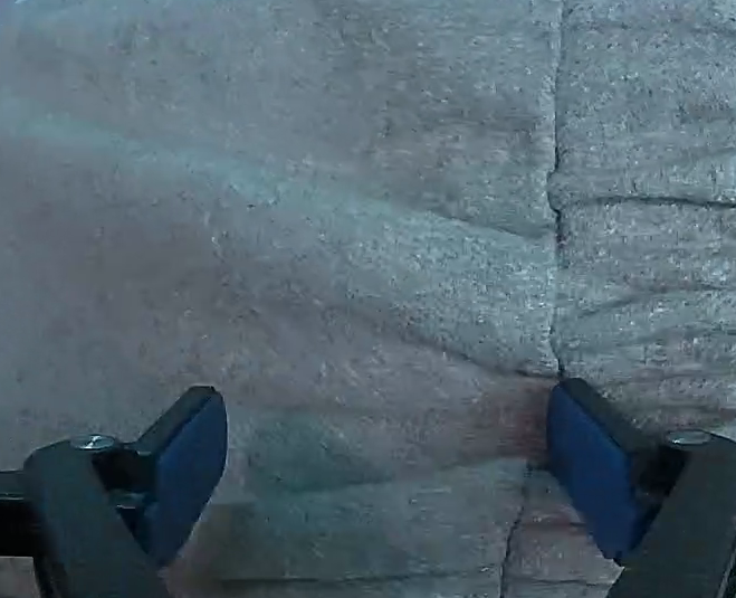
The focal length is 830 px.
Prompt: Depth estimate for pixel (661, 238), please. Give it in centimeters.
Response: around 13.5 centimeters

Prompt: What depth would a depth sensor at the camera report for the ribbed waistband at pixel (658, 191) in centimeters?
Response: around 13.8 centimeters

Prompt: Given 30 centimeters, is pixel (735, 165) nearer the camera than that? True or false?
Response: true

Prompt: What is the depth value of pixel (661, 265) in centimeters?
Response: around 13.4 centimeters

